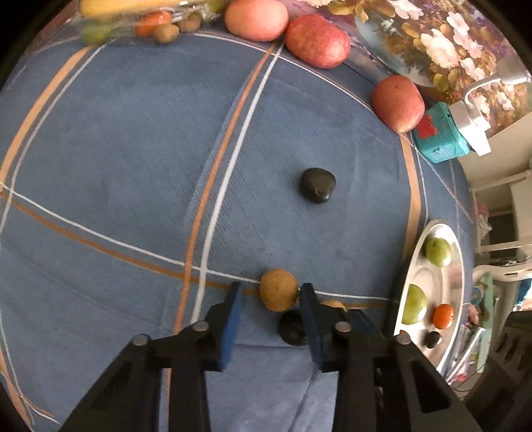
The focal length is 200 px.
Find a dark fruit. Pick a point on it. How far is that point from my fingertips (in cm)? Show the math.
Where the fingertips would meet: at (268, 286), depth ~ 13.1 cm
Dark fruit: at (316, 185), depth ~ 13.6 cm
Forward = object depth - fingertip depth = 13.6 - 13.1 = 0.5 cm
Right of the fingertips ~ 3.3 cm
Down from the fingertips ~ -6.8 cm
Total distance = sqrt(forward**2 + right**2 + down**2) = sqrt(0.5**2 + 3.3**2 + (-6.8)**2) = 7.6 cm
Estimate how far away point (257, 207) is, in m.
0.134
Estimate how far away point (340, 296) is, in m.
0.150
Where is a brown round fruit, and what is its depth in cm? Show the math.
Position in the image: (278, 288)
Edges: (278, 268), (278, 311)
Size in the image = 311 - 268 = 43 px
Physical size ~ 2.6 cm
Depth = focal length * physical size / size in the image = 200 * 2.6 / 43 = 12.1 cm
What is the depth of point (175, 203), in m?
0.115
